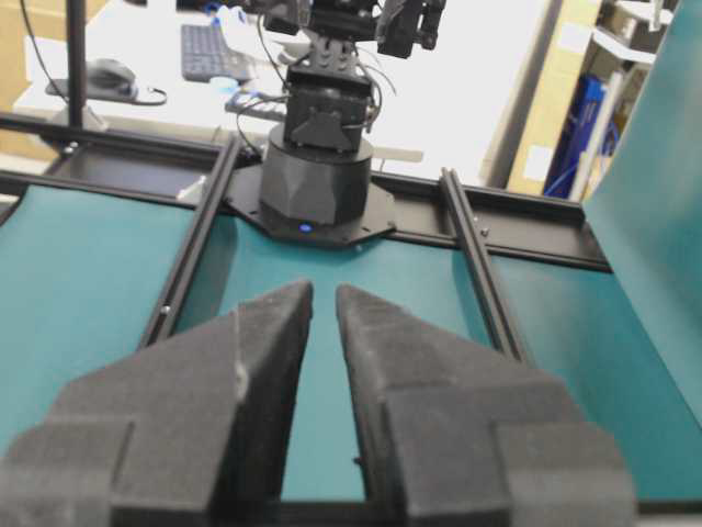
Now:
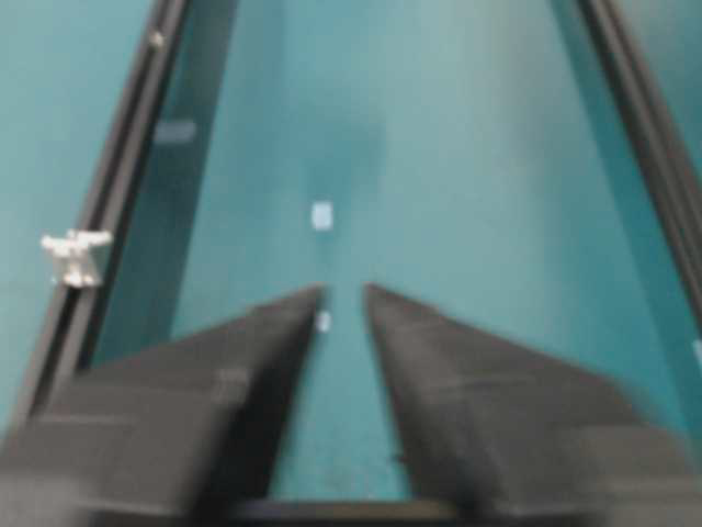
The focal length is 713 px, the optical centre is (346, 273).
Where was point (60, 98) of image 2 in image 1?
[82, 357]
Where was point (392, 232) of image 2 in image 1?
[328, 478]
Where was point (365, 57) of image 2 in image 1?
[317, 347]
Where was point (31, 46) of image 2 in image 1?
[63, 317]
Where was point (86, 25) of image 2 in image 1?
[107, 305]
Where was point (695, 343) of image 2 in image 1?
out of view
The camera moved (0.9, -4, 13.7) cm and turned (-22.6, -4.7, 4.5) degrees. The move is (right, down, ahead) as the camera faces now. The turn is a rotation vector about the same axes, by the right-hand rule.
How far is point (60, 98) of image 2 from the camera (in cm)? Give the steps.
Match in image 1: (82, 357)
Lens distortion: small
With the camera's turn undone = (82, 357) rotated by (22.6, 4.7, -4.5) degrees = (137, 91)
Disparity in x = 137 - 60 = 77 px
Pixels from centre = 137 - 346 = -209 px
Depth = (focal length × move right - pixels from centre × move ahead) / disparity = (713 × 0.9 - (-209) × 13.7) / 77 = (641.7 - (-2863.3)) / 77 = 3505 / 77 = 45.5 cm
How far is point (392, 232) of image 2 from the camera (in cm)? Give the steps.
Match in image 1: (328, 478)
Lens distortion: small
With the camera's turn undone = (328, 478) rotated by (22.6, 4.7, -4.5) degrees = (392, 190)
Disparity in y = 190 - 232 = -42 px
Pixels from centre = 190 - 273 = -83 px
Depth = (focal length × move down - pixels from centre × move ahead) / disparity = (713 × (-4) - (-83) × 13.7) / (-42) = (-2852 - (-1137.1)) / (-42) = -1714.9 / (-42) = 40.8 cm
